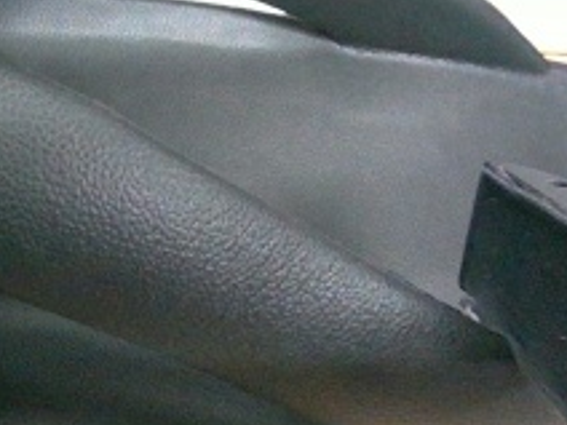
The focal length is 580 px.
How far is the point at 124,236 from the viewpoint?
2.78 inches

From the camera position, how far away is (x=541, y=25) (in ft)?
0.659

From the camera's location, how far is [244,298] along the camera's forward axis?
2.97 inches

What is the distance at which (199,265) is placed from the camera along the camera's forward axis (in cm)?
7.3

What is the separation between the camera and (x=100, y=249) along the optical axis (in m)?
0.070

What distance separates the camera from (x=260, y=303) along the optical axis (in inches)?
3.00

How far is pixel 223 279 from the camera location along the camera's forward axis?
7.4cm

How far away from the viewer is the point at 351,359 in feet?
0.266

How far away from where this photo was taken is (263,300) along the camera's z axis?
0.076m
